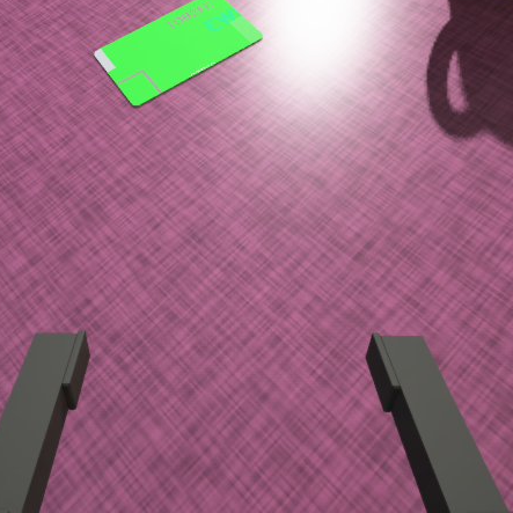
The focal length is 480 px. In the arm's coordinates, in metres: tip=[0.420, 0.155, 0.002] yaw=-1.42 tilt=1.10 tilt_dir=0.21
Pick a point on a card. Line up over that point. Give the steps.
Card: pixel (176, 48)
Where the gripper would land if lowered vertically: (242, 394)
Gap right in the image ~ -0.032 m
Gap up in the image ~ 0.193 m
Image right, in the arm's axes = (cos(yaw), sin(yaw)) = (cos(-1.42), sin(-1.42)) = (0.150, -0.989)
Image up, in the arm's axes = (-sin(yaw), cos(yaw)) = (0.989, 0.150)
Move = gap right * image right + gap up * image up = -0.032 * (0.150, -0.989) + 0.193 * (0.989, 0.150) = (0.186, 0.061) m
Goal = tip + move = (0.420, 0.155) + (0.186, 0.061) = (0.606, 0.216) m
Length of the move = sqrt(0.186**2 + 0.061**2) = 0.196 m
Already lined up (within 0.02 m)? 0.196 >= 0.02, so no
